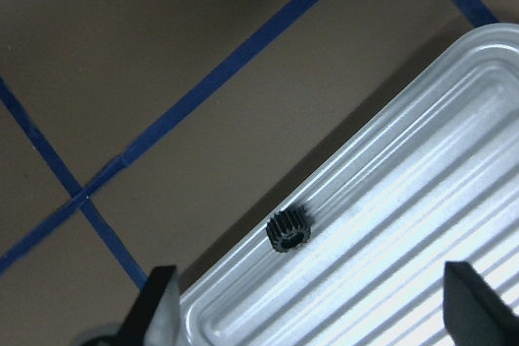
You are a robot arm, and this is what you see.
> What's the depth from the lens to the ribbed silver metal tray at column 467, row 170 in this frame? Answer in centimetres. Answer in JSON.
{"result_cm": 22.5}
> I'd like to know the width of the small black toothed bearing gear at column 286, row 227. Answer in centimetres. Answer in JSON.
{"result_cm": 2.1}
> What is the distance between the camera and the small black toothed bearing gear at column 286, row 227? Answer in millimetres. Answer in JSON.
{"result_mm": 231}
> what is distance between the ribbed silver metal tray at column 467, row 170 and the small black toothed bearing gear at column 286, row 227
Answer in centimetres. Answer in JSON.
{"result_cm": 9.4}
